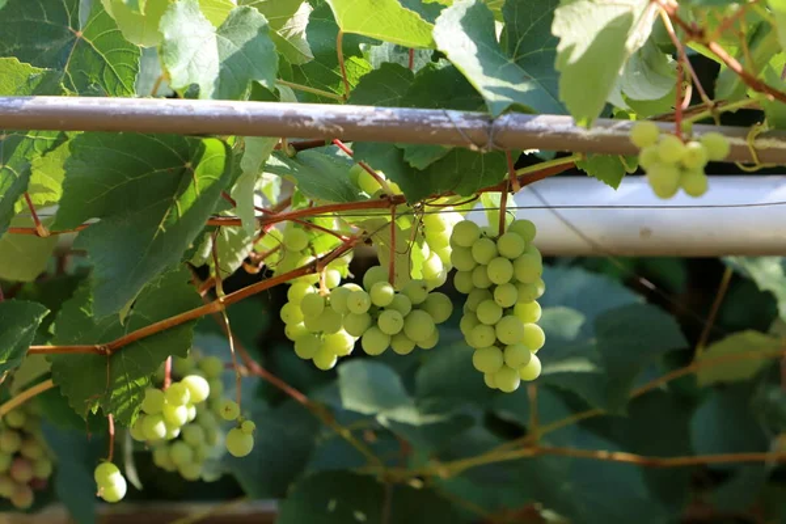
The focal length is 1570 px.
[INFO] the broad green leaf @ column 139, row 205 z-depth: 107.9 cm.
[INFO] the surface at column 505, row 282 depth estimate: 102.8 cm.
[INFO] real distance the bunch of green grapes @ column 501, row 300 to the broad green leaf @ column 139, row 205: 25.9 cm.
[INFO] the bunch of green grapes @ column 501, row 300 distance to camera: 102.7 cm.
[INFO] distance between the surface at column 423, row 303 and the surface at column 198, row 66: 22.1 cm.
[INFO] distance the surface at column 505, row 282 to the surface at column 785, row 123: 20.7 cm.
